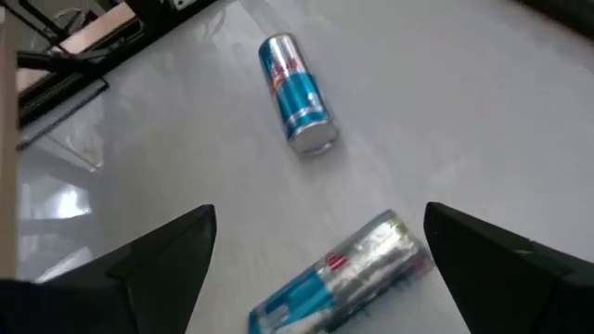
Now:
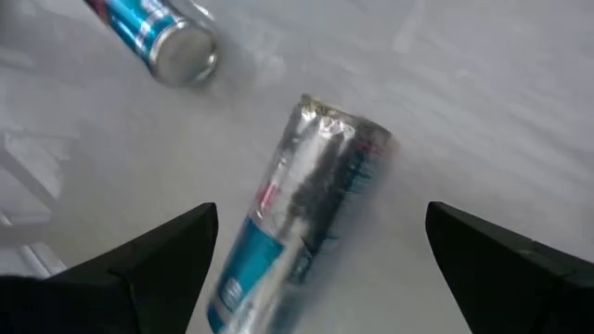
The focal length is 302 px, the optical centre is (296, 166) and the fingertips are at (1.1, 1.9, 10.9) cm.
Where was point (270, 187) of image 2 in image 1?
[342, 259]
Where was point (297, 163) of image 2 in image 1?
[370, 253]
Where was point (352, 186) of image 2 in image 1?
[396, 284]
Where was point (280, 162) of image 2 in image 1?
[357, 247]
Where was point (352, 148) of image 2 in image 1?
[410, 261]
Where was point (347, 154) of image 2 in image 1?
[405, 263]
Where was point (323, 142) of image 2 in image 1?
[394, 248]
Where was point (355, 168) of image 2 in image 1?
[404, 274]
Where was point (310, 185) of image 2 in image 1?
[372, 270]
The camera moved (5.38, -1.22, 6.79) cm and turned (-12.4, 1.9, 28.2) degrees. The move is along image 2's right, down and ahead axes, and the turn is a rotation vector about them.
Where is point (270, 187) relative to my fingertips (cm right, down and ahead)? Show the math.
Match in image 1: (342, 259)
Lens distortion: small
Corrected for the turn = (342, 259) rotated by (12.4, -1.9, -28.2) degrees = (352, 164)
Disparity in x = 352 - 270 = 82 px
Pixels from centre = 352 - 296 = 56 px
Depth = (focal length * move right - pixels from centre * move ahead) / disparity = (302 * 5.38 - 56 * 6.79) / 82 = (1624.76 - 380.24) / 82 = 1244.52 / 82 = 15.2 cm
Right of the camera = (x - centre x) * depth / focal length = (270 - 296) * 15.2 / 302 = -1.3 cm
Down from the camera = (y - centre y) * depth / focal length = (187 - 166) * 15.2 / 302 = 1.1 cm
From the fingertips = (right, down, depth) - fingertips = (-1.3, 1.1, 15.2) - (1.1, 1.9, 10.9) = (-2.4, -0.8, 4.3) cm
Would the fingertips close on that exact spot? no
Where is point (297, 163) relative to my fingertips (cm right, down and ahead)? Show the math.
Match in image 1: (370, 253)
Lens distortion: small
Corrected for the turn = (370, 253) rotated by (12.4, -1.9, -28.2) degrees = (374, 147)
Disparity in x = 374 - 297 = 77 px
Pixels from centre = 374 - 296 = 78 px
Depth = (focal length * move right - pixels from centre * move ahead) / disparity = (302 * 5.38 - 78 * 6.79) / 77 = (1624.76 - 529.62) / 77 = 1095.14 / 77 = 14.2 cm
Right of the camera = (x - centre x) * depth / focal length = (297 - 296) * 14.2 / 302 = 0.0 cm
Down from the camera = (y - centre y) * depth / focal length = (163 - 166) * 14.2 / 302 = -0.1 cm
From the fingertips = (right, down, depth) - fingertips = (0.0, -0.1, 14.2) - (1.1, 1.9, 10.9) = (-1.1, -2.0, 3.3) cm
Would the fingertips close on that exact spot? no
